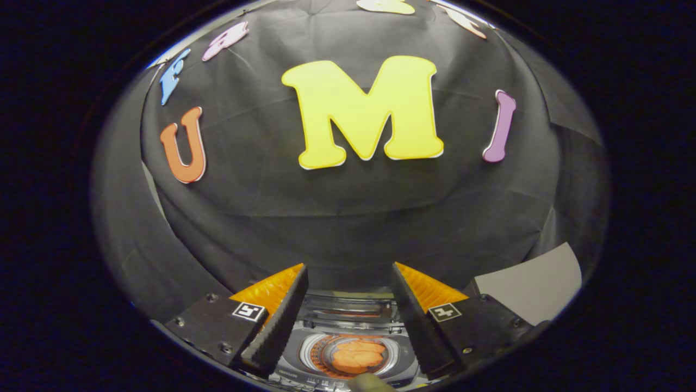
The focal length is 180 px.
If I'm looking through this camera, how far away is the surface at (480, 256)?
approximately 62.2 cm
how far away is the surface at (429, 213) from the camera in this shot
approximately 50.8 cm
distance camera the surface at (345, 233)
approximately 54.7 cm
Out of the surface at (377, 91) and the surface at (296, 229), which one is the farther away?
the surface at (296, 229)
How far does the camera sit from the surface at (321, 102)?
approximately 34.4 cm
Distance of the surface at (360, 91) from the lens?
approximately 32.9 cm
